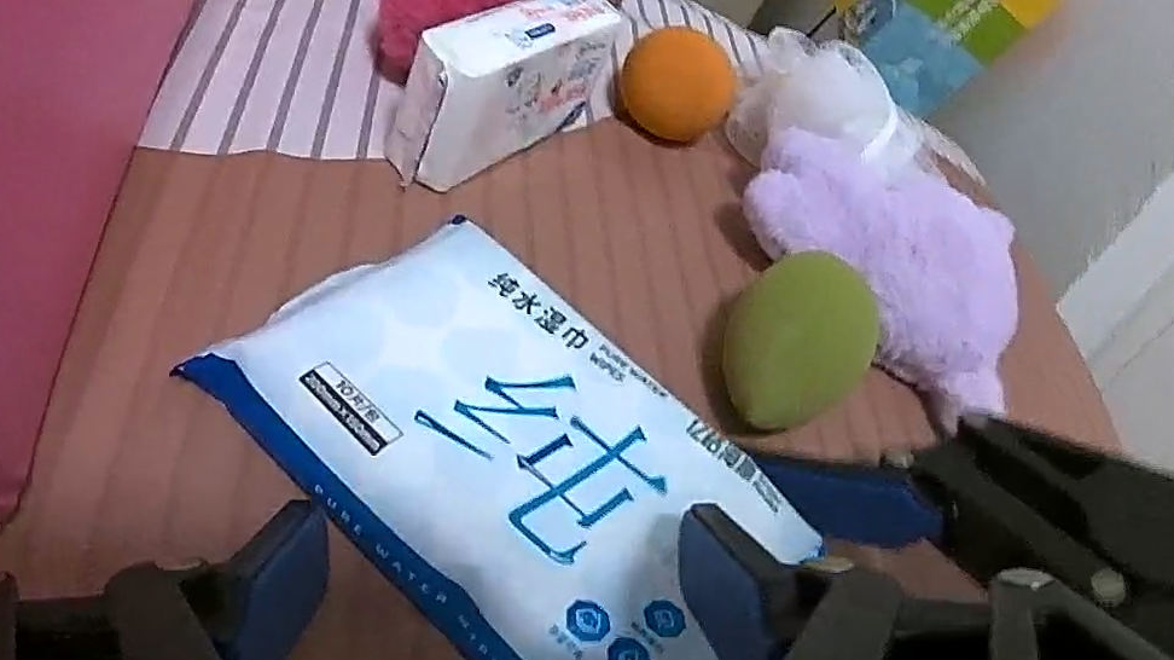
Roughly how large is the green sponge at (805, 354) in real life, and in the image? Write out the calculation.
True span ≈ 3.9 cm
Edge pixels: (760, 277), (835, 404)
Span in the image = sqrt((835 - 760)^2 + (404 - 277)^2) = 147 px
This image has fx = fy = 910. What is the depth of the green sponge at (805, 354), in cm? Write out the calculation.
Depth = focal length * true span / span in the image = 910 * 3.9 / 147 = 24.1 cm
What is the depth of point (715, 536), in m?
0.128
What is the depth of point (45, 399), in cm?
15.8
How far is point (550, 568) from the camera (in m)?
0.154
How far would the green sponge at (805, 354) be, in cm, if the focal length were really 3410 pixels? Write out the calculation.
Depth = focal length * true span / span in the image = 3410 * 3.9 / 147 = 90.5 cm
